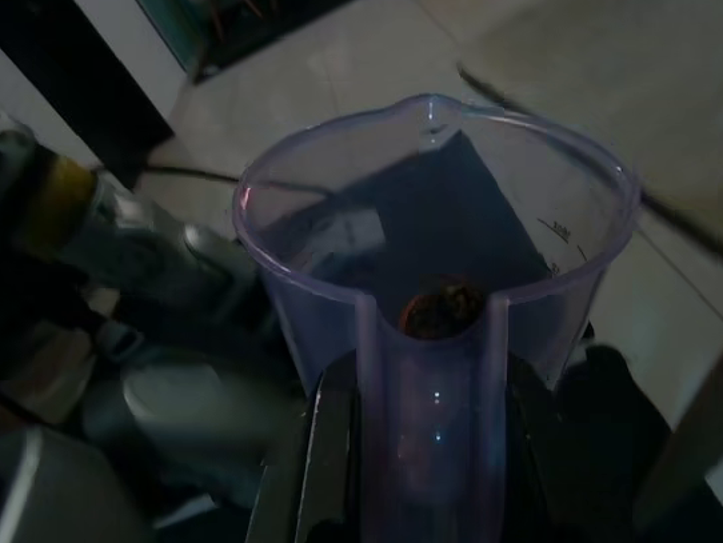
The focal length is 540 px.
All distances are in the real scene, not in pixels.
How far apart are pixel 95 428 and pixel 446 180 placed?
0.266m

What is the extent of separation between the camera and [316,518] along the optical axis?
65 mm

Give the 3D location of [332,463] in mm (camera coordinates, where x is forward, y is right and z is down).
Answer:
(70, -4, 25)

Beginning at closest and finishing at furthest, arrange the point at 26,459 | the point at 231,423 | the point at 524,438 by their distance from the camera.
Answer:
the point at 524,438, the point at 26,459, the point at 231,423

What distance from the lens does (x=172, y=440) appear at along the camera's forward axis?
0.333 metres

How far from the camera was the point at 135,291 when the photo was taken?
1.134ft

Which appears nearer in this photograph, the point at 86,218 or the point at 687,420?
the point at 86,218

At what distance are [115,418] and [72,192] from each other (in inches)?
5.33

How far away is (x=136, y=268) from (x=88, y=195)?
5.3cm

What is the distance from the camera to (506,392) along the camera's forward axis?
0.275 ft

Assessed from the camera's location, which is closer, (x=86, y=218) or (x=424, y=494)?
(x=424, y=494)

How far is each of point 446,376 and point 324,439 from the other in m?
0.026

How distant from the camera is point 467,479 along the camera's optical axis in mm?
85

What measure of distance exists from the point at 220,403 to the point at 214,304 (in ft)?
0.221

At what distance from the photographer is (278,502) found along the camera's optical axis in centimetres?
6.7

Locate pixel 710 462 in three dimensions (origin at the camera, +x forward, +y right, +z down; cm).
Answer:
(49.7, 32.8, 17.9)

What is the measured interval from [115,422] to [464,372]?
0.298m

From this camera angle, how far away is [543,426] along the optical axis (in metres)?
0.075

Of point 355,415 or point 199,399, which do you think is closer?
point 355,415

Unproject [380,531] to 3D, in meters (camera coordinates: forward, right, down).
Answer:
(0.076, 0.003, 0.037)

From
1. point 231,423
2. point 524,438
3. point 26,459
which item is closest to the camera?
point 524,438

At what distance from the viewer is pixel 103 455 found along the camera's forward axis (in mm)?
306

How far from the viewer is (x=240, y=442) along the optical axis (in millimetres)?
348
